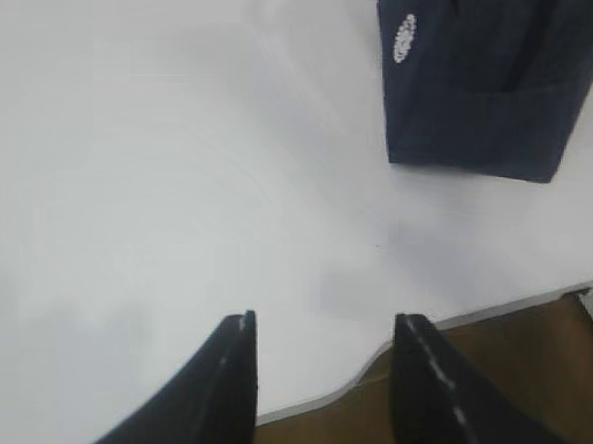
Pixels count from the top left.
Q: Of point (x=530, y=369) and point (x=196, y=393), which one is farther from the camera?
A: point (x=530, y=369)
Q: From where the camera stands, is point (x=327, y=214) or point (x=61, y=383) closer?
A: point (x=61, y=383)
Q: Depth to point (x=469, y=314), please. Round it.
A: 36 cm
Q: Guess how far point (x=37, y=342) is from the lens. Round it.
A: 34 cm
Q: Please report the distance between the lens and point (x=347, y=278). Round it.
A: 37 cm
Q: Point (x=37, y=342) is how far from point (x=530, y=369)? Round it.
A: 29 cm
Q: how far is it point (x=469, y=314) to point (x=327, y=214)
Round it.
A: 12 cm
